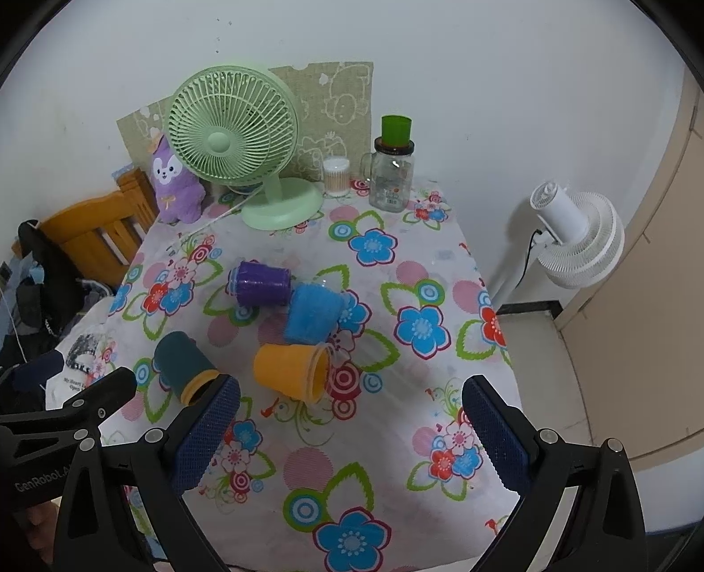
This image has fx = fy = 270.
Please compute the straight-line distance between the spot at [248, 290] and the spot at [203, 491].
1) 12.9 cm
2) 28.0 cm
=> 2
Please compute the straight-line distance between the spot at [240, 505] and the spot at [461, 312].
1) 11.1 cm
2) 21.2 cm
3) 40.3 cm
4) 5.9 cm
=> 3
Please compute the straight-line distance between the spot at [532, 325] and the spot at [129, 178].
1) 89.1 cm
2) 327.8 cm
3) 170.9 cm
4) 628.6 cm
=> 3
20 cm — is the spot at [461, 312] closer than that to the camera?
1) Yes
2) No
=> 2
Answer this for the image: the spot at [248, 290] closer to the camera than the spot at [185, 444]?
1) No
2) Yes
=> 1
